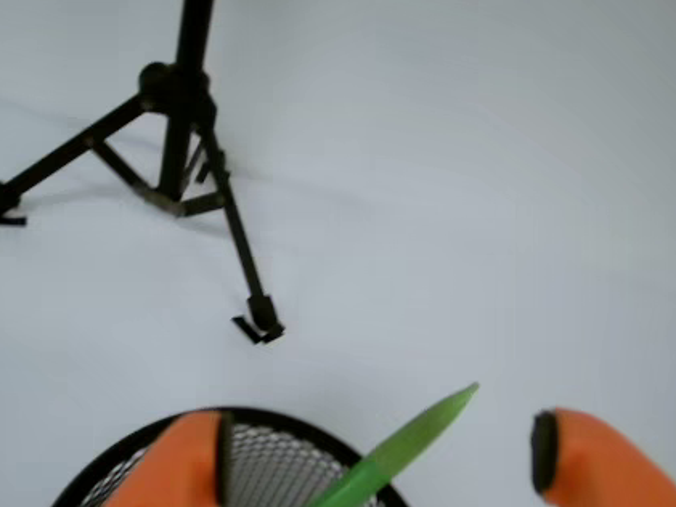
Measured from the camera, pixel <639, 111> is 41 centimeters away.
Measured from the camera, pixel <262, 45> is 37 centimeters away.
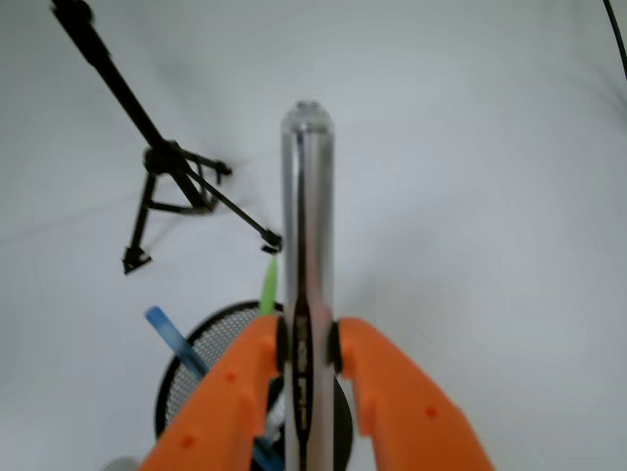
Measured from the camera, pixel <353, 163> is 40 centimeters away.
Measured from the camera, pixel <83, 420> is 28 centimeters away.
